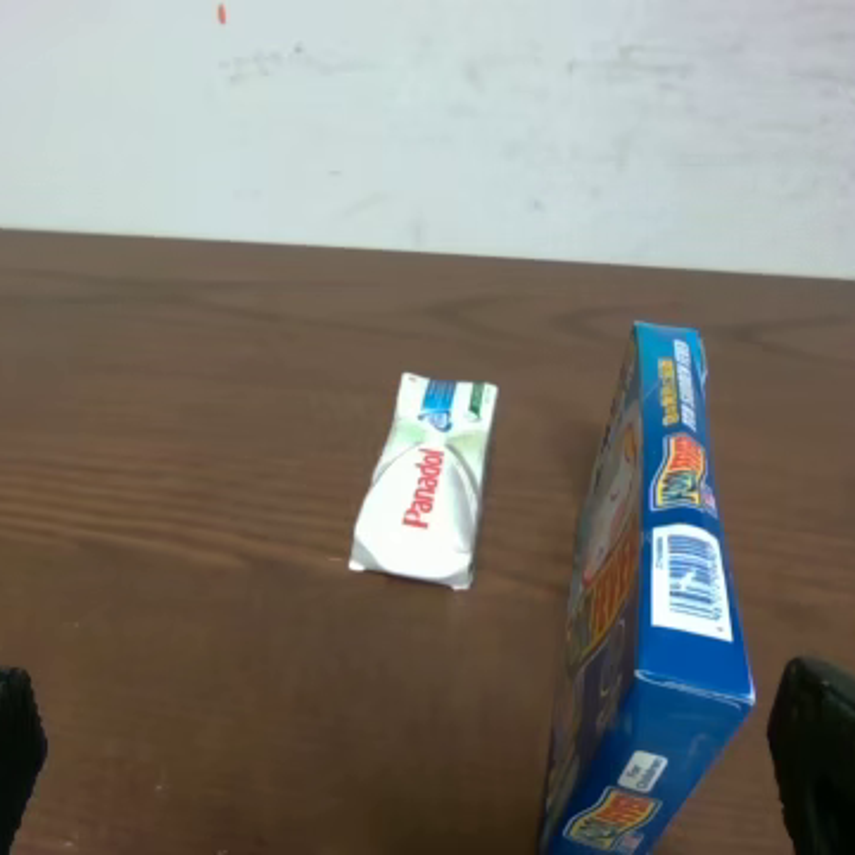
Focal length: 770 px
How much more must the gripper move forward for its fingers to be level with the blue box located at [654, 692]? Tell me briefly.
0.053 meters ahead.

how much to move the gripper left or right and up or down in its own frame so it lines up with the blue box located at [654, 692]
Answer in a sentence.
The gripper should go 0.058 meters to the right and 0.052 meters down.

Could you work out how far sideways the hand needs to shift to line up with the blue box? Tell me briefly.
About 0.058 meters to the right, I think.

